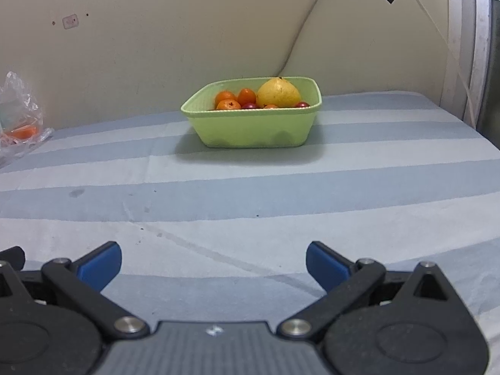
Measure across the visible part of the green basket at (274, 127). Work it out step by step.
True span ≈ 15.9 cm
Opposite edges: (184, 113), (317, 111)
Apparent span = sqrt((317 - 184)^2 + (113 - 111)^2) = 133 px
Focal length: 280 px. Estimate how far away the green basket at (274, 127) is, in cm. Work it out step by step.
Depth = focal length * true span / apparent span = 280 * 15.9 / 133 = 33.5 cm
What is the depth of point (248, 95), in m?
0.41
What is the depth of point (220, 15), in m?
0.44
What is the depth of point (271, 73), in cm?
49.6
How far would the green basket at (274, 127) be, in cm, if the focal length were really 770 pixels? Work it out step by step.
Depth = focal length * true span / apparent span = 770 * 15.9 / 133 = 92.1 cm
